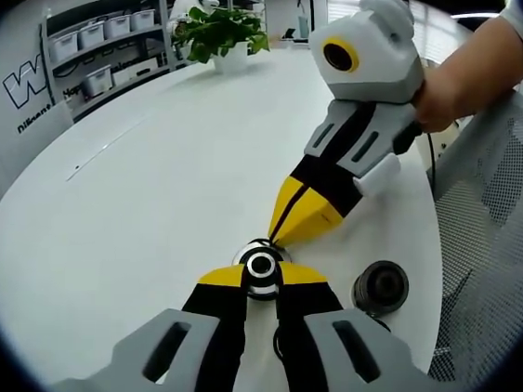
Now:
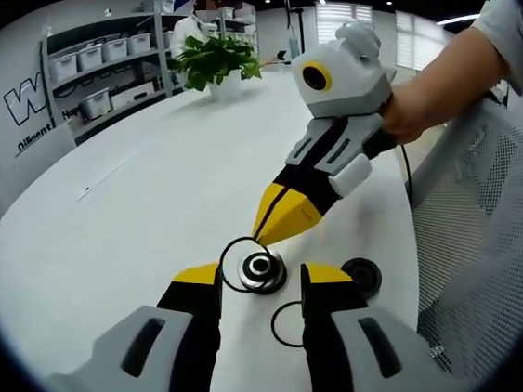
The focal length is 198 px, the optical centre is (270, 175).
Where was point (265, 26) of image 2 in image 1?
[274, 4]
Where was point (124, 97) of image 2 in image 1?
[127, 73]
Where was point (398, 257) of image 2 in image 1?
[422, 261]
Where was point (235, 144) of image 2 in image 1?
[239, 118]
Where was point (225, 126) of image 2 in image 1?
[229, 99]
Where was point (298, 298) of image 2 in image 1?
hidden
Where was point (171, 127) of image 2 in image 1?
[171, 101]
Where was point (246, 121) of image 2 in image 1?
[252, 94]
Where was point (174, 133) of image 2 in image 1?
[173, 106]
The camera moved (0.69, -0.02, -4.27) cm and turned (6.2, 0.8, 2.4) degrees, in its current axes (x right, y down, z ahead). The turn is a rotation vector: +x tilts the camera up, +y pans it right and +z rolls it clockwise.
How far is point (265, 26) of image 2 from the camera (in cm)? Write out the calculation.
Match in image 1: (274, 4)
Lens distortion: too large to triangulate
Depth by eye ≈ 409.9 cm
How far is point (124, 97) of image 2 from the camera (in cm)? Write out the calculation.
Match in image 1: (127, 73)
Lens distortion: too large to triangulate
Depth by eye ≈ 173.0 cm
